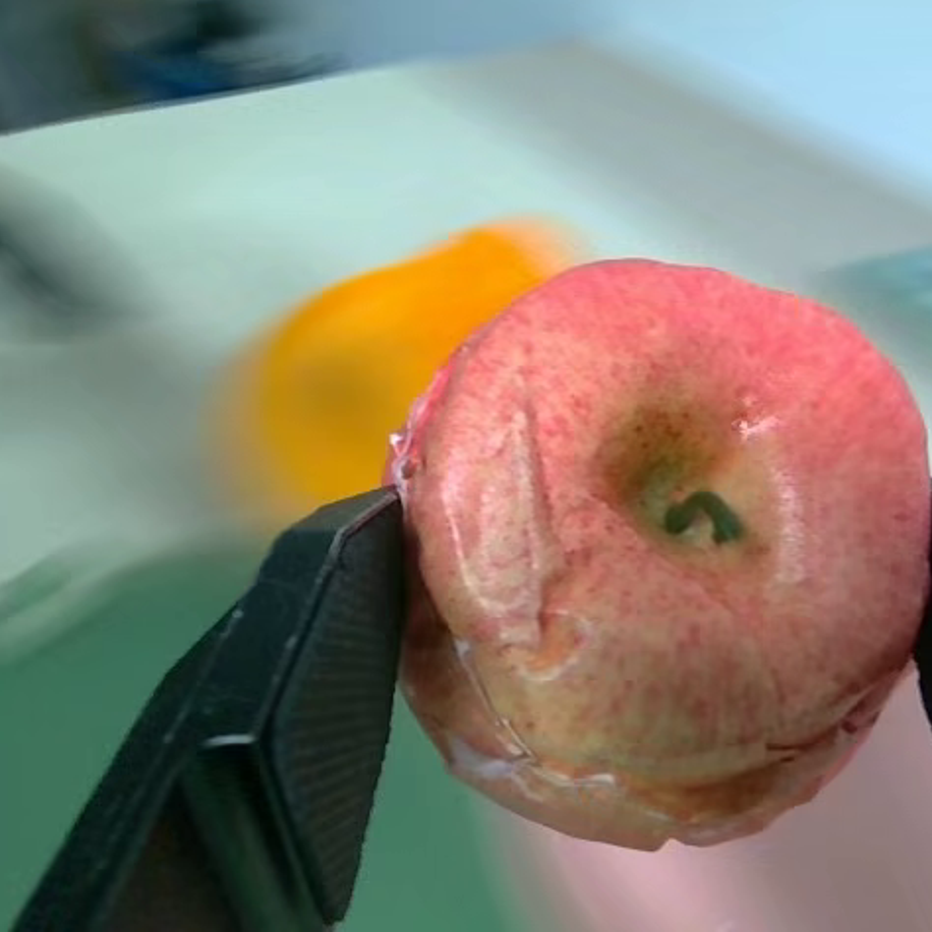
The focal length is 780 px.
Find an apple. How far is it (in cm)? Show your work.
Pixel: (667, 543)
Opposite edges: (661, 264), (661, 844)
Apparent size = 844 - 264 = 580 px
Physical size ≈ 6.6 cm
Distance = focal length · physical size / apparent size = 780 · 6.6 / 580 = 8.9 cm
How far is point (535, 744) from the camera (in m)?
0.076
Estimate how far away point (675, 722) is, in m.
0.073
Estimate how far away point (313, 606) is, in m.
0.067
